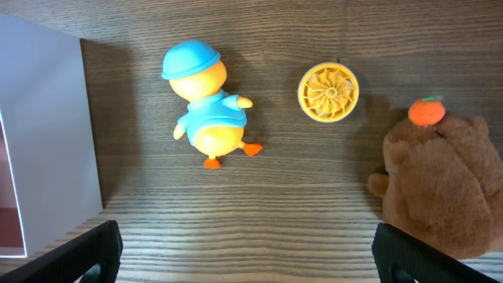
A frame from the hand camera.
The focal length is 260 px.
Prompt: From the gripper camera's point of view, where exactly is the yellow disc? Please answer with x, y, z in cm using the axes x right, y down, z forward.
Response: (6.8, -4.3, 21.7)

